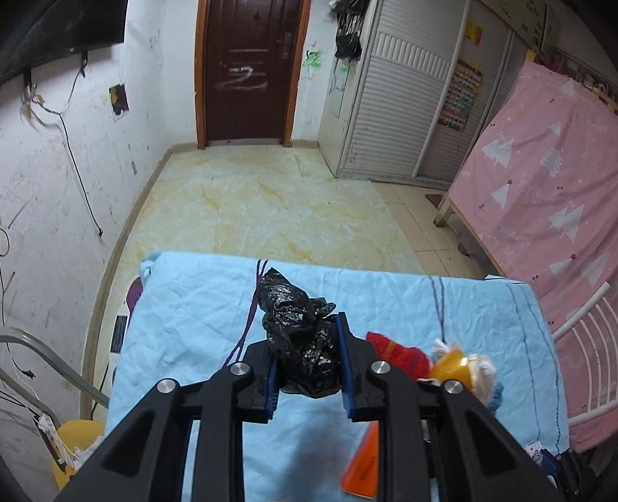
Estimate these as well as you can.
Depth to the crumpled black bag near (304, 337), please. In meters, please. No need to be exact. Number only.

0.1

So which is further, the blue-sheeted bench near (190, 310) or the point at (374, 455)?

blue-sheeted bench near (190, 310)

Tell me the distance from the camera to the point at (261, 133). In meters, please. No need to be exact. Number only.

2.1

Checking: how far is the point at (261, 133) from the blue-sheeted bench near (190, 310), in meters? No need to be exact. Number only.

2.3

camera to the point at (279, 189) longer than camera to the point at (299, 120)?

no

